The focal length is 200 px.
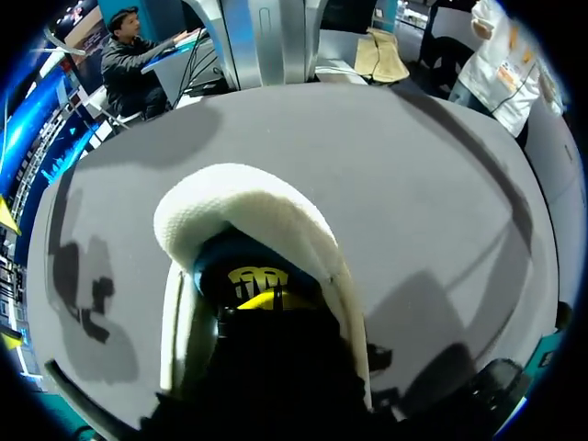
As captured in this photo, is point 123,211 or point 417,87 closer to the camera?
point 123,211

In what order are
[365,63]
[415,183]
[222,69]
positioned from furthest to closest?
[365,63]
[222,69]
[415,183]

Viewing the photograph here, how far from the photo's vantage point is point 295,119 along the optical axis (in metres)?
0.217

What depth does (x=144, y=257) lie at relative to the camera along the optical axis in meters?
0.154

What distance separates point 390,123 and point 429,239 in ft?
0.534

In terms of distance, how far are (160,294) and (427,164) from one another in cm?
32.0

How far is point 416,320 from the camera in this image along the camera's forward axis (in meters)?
0.122

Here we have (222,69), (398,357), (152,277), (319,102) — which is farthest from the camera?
(222,69)

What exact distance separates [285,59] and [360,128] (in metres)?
0.424

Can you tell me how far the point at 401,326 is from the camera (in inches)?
4.81

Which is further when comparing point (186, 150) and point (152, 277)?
point (186, 150)

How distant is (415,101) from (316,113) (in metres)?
0.210

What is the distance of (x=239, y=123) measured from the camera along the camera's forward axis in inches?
8.65

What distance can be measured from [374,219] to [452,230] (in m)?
0.099

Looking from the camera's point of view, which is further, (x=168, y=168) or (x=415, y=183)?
(x=168, y=168)

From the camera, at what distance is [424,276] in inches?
5.40

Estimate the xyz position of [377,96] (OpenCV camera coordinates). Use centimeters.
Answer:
(14.3, -19.8, 24.3)

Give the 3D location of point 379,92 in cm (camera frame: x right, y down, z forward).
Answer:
(15.6, -21.6, 25.0)

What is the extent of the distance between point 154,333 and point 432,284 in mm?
257

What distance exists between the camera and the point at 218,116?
0.758 feet

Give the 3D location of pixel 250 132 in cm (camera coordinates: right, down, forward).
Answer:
(-4.4, -10.3, 21.1)

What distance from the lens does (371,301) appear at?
5.25 inches

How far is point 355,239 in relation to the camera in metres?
0.155
